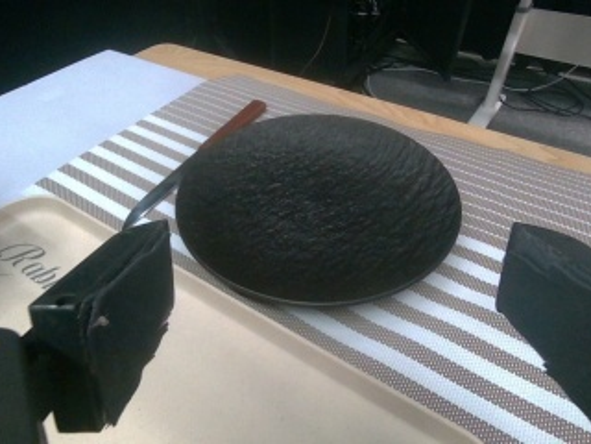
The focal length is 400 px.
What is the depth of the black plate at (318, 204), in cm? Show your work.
Real size ≈ 20.3 cm
Edge pixels: (176, 209), (460, 209)
Apparent size = 460 - 176 = 284 px
Distance from the camera = focal length * real size / apparent size = 400 * 20.3 / 284 = 28.6 cm
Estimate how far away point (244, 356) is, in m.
0.229
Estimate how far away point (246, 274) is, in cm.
25.2
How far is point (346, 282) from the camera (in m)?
0.248
